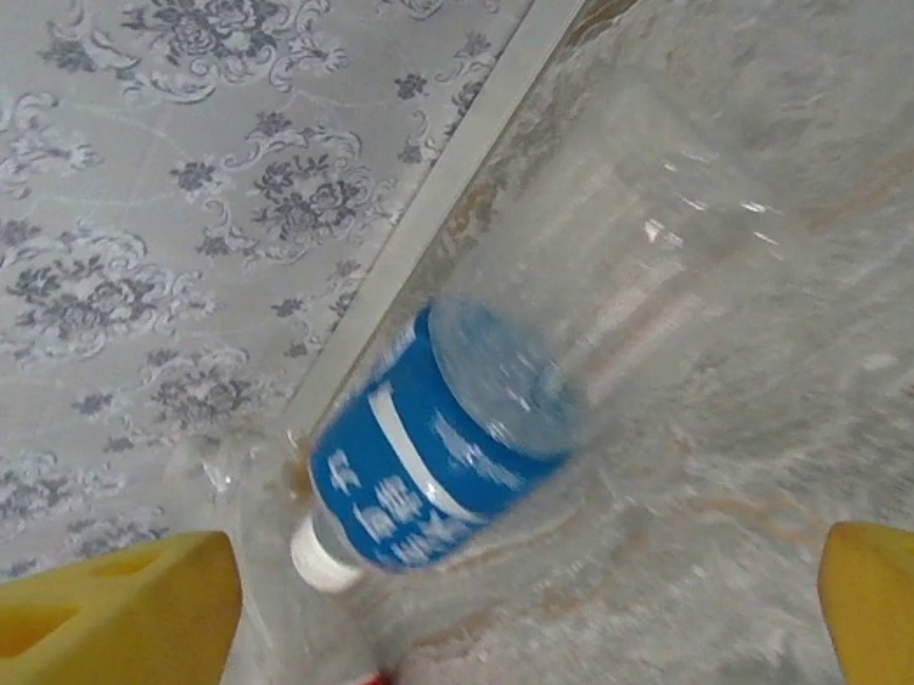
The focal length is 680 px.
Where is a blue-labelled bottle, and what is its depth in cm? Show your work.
Location: (593, 294)
Edge pixels: (329, 590), (716, 151)
Size in pixels = sqrt((716 - 329)^2 + (590 - 151)^2) = 585 px
Actual size: about 20.1 cm
Distance = focal length * actual size / size in pixels = 680 * 20.1 / 585 = 23.4 cm
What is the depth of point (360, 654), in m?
0.294
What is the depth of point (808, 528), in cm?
18.6
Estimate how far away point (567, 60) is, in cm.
24.2
